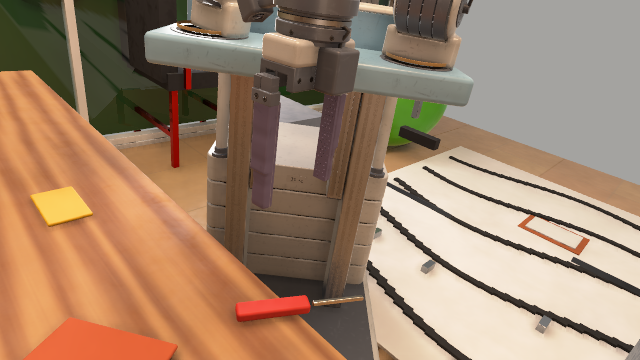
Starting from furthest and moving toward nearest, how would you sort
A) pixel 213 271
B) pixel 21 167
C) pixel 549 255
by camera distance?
pixel 549 255, pixel 21 167, pixel 213 271

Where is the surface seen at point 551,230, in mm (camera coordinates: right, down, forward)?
(1293, 282, 2207)

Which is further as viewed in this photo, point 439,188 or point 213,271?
point 439,188

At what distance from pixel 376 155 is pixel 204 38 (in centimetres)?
59.8

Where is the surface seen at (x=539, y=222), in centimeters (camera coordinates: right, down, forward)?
(126.3, 24.5, 227.4)

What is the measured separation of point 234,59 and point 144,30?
1.709 m

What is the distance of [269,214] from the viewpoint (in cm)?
117.1

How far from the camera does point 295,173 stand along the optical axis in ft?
3.640

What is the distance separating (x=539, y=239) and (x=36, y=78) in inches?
90.96

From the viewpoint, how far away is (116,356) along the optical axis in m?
0.393

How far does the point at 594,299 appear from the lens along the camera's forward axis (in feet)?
5.676

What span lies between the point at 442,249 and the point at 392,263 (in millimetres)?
312

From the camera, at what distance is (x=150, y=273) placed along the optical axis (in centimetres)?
51.5

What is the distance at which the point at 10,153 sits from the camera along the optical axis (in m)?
0.741

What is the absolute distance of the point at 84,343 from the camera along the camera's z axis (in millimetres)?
403

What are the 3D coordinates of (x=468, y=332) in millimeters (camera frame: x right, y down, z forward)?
(546, 561, 1453)

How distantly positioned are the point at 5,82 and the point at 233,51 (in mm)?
856

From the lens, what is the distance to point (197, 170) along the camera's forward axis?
7.591 ft

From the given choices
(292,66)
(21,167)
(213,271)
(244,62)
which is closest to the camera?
(292,66)

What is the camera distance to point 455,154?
3.110 meters

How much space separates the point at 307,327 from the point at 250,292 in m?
0.089

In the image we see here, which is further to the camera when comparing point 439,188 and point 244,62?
point 439,188

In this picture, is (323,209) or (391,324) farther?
(391,324)
